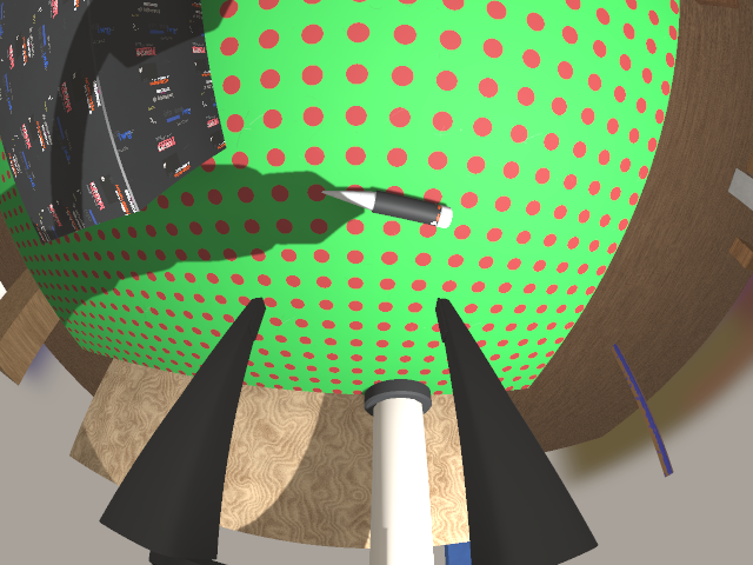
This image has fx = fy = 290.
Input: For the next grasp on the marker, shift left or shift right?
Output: right
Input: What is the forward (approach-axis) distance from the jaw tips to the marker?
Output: approx. 0.083 meters
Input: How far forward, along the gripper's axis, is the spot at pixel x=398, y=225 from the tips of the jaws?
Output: approx. 0.097 meters
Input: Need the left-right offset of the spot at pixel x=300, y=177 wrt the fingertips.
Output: left: 0.038 meters
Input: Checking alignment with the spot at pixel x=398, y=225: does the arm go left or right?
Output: right
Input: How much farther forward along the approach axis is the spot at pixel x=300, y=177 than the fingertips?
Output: approx. 0.099 meters
